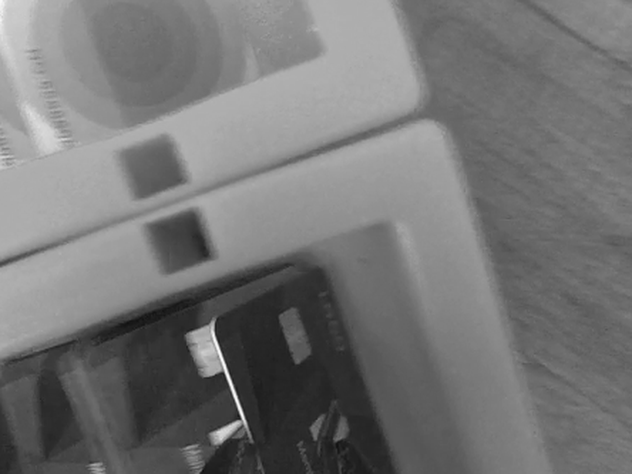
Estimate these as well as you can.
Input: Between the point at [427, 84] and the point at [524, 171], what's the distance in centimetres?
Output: 3.5
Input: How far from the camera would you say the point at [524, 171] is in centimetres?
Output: 15.6
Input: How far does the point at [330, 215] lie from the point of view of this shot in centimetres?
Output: 7.2
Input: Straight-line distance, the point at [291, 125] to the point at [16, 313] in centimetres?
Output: 4.2
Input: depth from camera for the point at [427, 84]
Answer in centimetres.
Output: 15.3
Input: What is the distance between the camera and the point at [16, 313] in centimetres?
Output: 6.7
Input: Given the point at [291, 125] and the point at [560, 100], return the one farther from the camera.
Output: point at [560, 100]
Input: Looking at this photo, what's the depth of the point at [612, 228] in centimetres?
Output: 15.9
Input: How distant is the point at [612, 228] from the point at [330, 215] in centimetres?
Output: 11.8
